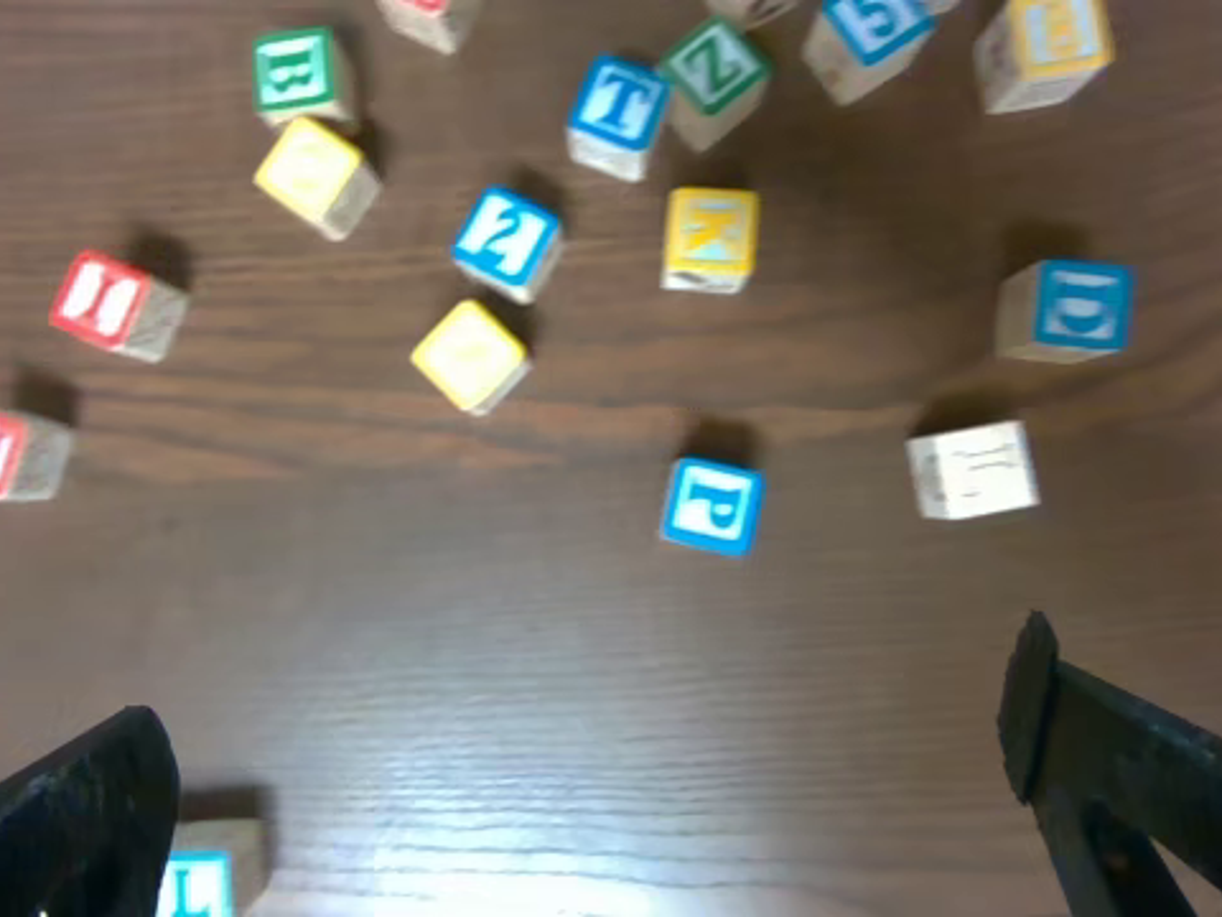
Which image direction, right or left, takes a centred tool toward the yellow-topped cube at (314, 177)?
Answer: left
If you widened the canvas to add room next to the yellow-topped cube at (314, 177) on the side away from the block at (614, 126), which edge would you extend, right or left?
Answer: left
